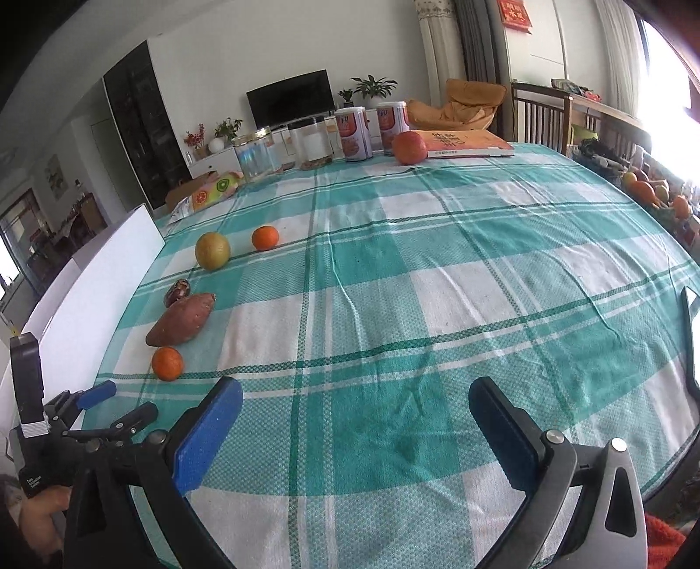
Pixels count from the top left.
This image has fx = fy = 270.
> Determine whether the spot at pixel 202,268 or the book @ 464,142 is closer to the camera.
spot at pixel 202,268
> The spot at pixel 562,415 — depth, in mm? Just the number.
124
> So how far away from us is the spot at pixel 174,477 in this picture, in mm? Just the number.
51
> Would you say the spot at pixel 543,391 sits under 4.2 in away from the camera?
no
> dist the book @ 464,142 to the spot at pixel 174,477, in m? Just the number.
0.631
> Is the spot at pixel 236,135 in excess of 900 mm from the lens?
yes
